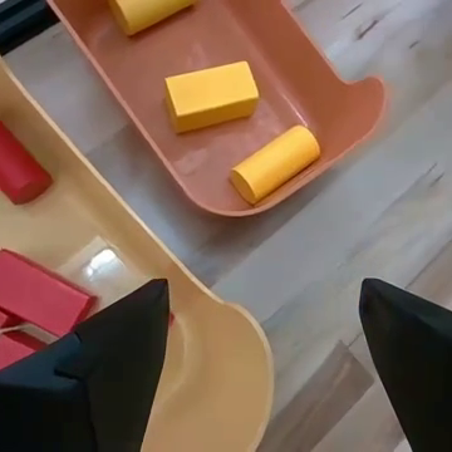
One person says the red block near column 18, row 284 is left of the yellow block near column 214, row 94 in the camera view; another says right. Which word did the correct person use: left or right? left
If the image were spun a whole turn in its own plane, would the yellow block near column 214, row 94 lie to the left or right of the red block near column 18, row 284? right
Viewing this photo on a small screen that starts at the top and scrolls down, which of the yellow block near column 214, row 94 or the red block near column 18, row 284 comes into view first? the yellow block
